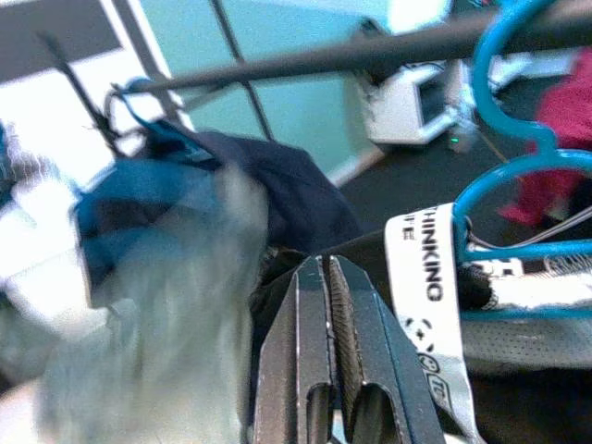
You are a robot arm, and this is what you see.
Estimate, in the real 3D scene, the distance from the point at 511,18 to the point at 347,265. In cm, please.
11.1 centimetres.
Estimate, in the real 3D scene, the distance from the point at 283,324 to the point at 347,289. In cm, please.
1.7 centimetres.
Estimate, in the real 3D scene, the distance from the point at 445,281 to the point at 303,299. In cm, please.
7.5 centimetres.
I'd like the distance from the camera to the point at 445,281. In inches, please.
5.4 inches.
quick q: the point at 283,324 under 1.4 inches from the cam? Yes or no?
No.
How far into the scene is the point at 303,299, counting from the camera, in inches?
3.3 inches.
